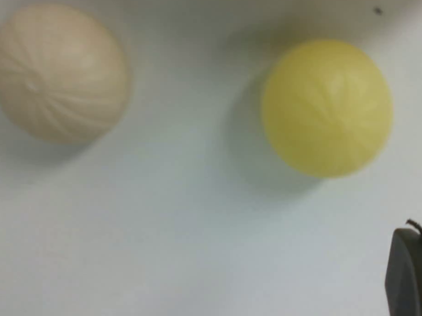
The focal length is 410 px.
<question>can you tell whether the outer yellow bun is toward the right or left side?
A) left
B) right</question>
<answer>B</answer>
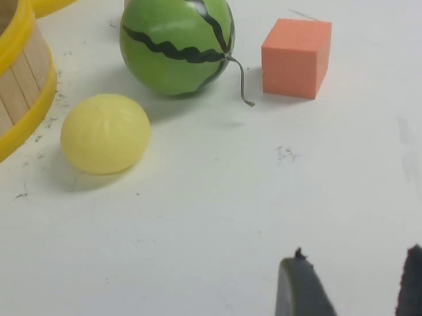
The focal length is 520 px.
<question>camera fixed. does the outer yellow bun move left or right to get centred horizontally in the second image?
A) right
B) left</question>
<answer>A</answer>
